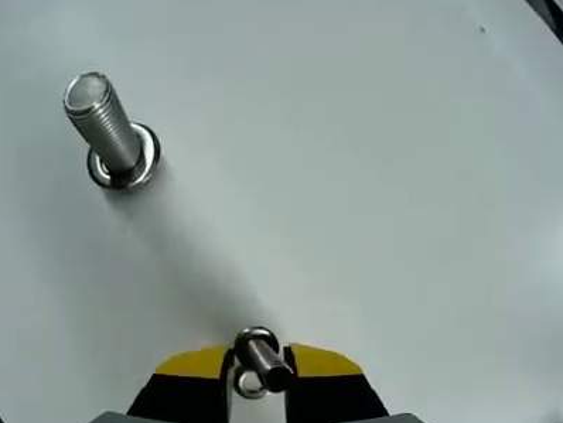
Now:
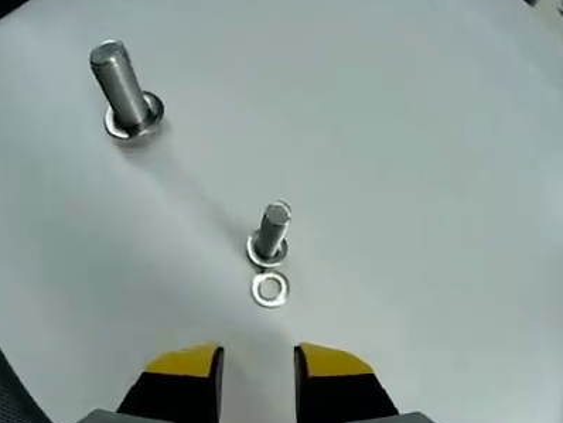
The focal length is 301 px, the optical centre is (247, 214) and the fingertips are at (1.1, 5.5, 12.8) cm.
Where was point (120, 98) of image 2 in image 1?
[106, 147]
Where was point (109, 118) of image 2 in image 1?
[95, 162]
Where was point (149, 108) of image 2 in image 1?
[141, 152]
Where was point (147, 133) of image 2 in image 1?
[139, 182]
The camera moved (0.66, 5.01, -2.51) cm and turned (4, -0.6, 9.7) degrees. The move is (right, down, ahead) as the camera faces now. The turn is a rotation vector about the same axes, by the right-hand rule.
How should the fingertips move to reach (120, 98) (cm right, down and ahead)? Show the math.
Same point in image 1: (106, 147)
Lens distortion: too large to triangulate
Depth ≈ 13.7 cm
Right of the camera ≈ -6.5 cm
Down from the camera ≈ -6.0 cm
Offset = (right, down, depth) - fingertips = (-6.5, -6.0, 13.7) - (1.1, 5.5, 12.8) = (-7.6, -11.5, 0.9) cm
Between the fingers? no
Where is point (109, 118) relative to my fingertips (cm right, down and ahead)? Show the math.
Same point in image 1: (95, 162)
Lens distortion: too large to triangulate
Depth ≈ 16.0 cm
Right of the camera ≈ -8.3 cm
Down from the camera ≈ -5.8 cm
Offset = (right, down, depth) - fingertips = (-8.3, -5.8, 16.0) - (1.1, 5.5, 12.8) = (-9.4, -11.3, 3.2) cm
Between the fingers? no
